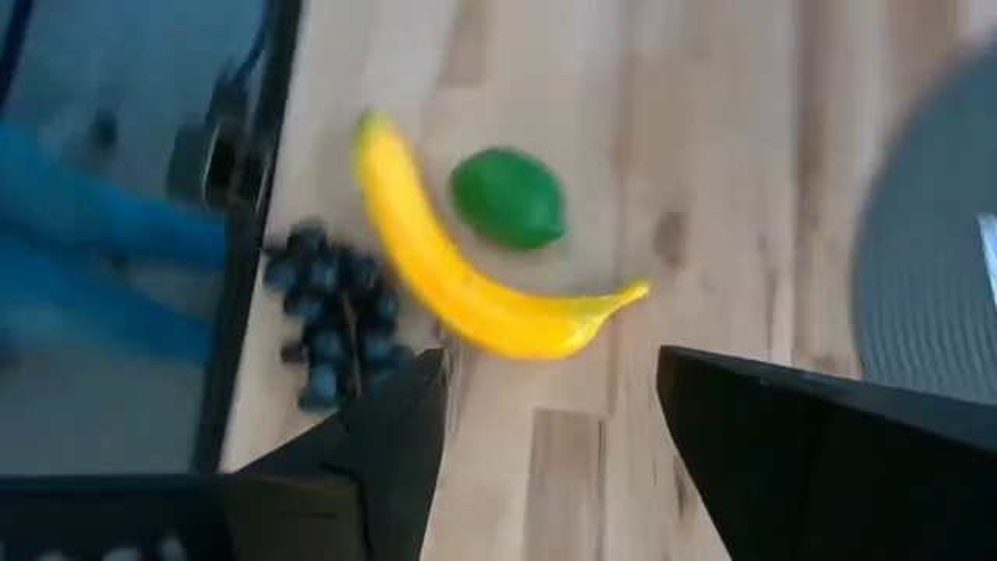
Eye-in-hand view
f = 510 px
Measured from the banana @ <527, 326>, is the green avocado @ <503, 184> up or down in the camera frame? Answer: Up
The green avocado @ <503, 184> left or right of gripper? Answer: Left
